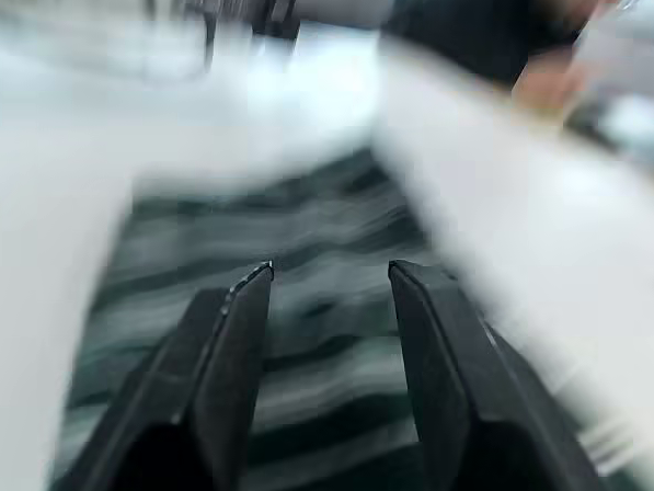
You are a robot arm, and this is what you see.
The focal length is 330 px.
Depth to the surface at [515, 353], please. Use a full sentence. The distance between the lens and the surface at [515, 353] is 6.0 centimeters.
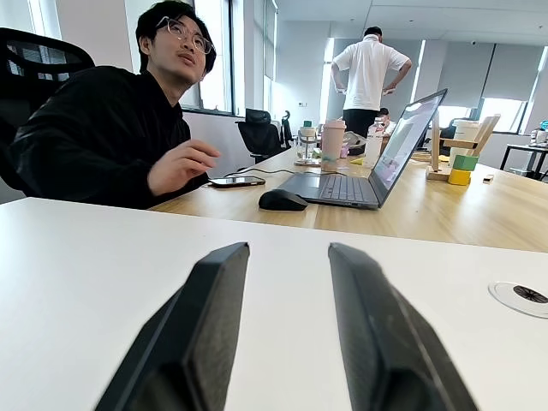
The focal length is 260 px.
Depth to the open laptop at [349, 190], please. Use a full sentence. The distance between the lens and the open laptop at [349, 190] is 59.2 centimeters.
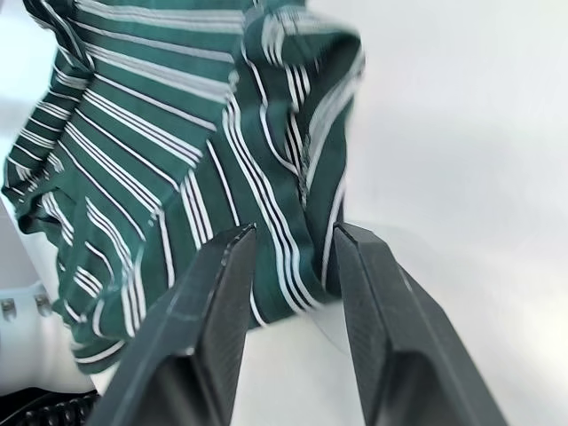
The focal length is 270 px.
Depth to the surface at [226, 404], please. Use a full sentence. The distance between the lens and the surface at [226, 404] is 6.6 centimeters.
